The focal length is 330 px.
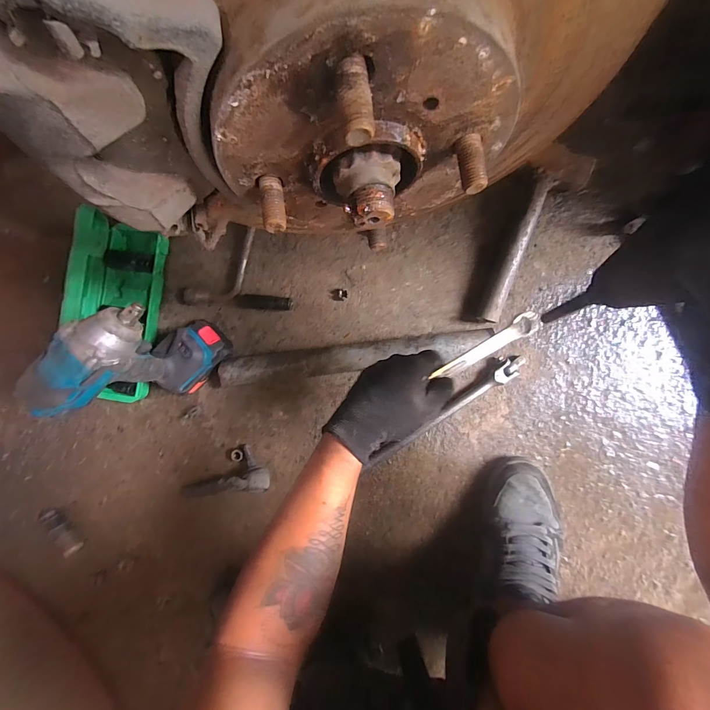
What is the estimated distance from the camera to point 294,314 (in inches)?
21.47

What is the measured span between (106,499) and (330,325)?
497 millimetres

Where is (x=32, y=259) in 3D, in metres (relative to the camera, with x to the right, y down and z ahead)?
(-0.644, -0.190, 0.665)

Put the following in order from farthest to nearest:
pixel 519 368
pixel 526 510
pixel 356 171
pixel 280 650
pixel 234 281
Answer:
1. pixel 234 281
2. pixel 519 368
3. pixel 526 510
4. pixel 280 650
5. pixel 356 171

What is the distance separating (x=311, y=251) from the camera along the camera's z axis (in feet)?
1.745

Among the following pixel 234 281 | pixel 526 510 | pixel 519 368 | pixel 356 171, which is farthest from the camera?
pixel 234 281

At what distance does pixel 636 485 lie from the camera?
487 millimetres

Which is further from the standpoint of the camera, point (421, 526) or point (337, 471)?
point (421, 526)

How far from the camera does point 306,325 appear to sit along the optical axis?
54.2 cm

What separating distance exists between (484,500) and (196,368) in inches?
18.74

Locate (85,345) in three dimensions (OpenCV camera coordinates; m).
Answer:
(-0.268, -0.009, 0.331)

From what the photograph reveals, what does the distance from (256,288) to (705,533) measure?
1.906ft

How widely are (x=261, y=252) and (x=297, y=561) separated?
1.467 feet

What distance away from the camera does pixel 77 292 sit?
46.9 cm

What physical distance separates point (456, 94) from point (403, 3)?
0.143 feet

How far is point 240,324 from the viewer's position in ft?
1.839

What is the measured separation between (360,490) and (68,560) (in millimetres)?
512

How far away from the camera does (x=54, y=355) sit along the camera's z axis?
0.332 metres

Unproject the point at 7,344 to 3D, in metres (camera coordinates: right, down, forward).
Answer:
(-0.698, -0.020, 0.668)

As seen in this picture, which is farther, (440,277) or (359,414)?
(440,277)

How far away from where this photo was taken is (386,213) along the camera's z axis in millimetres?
160

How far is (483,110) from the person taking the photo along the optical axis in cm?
14.3

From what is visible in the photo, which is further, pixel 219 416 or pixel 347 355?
pixel 219 416
